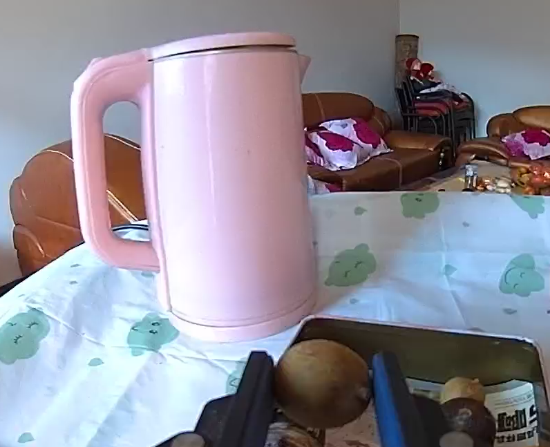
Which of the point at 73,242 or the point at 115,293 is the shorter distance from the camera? The point at 115,293.
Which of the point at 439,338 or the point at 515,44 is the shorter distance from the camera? The point at 439,338.
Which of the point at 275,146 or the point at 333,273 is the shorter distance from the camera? The point at 275,146.
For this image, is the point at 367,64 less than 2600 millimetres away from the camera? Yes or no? No.
